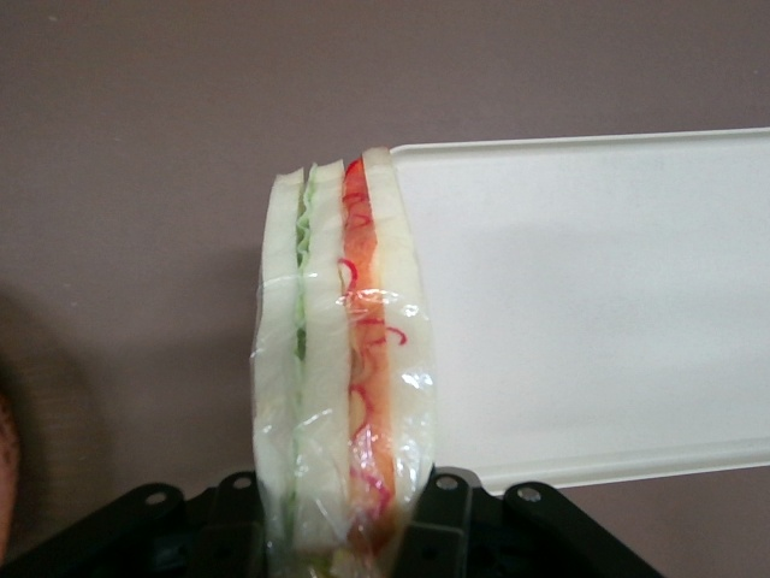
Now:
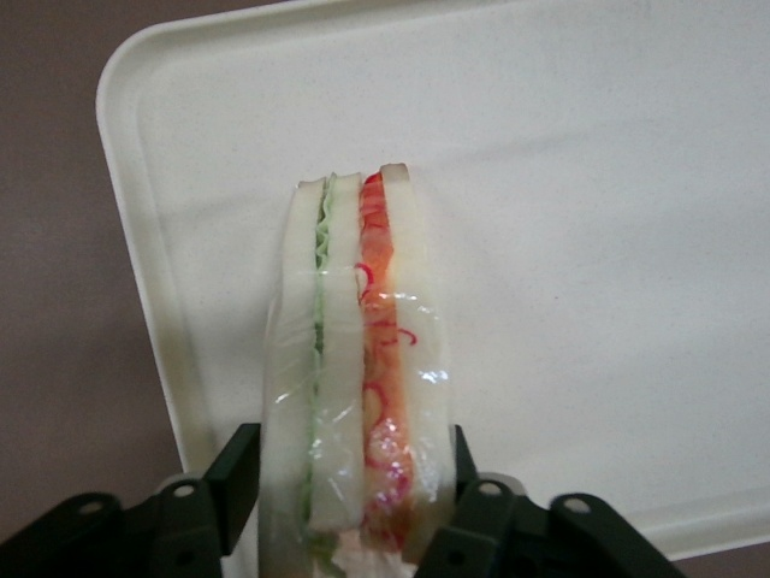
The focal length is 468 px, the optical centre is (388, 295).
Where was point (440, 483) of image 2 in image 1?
moved
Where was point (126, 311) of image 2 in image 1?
hidden
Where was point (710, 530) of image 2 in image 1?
[672, 466]
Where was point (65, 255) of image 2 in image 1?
hidden
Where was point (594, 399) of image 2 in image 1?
[614, 379]
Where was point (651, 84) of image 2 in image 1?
[663, 204]
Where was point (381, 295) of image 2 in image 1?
moved
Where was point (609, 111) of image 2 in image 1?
[639, 216]
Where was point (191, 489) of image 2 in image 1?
on the gripper
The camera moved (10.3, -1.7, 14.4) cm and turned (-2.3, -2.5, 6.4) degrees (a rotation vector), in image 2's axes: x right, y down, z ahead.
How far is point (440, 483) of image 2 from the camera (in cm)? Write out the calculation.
In image 1: it moved, so can't triangulate
Depth by eye: about 11.5 cm
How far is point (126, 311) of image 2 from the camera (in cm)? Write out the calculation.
In image 1: hidden, so can't triangulate
Depth by eye: about 20.4 cm
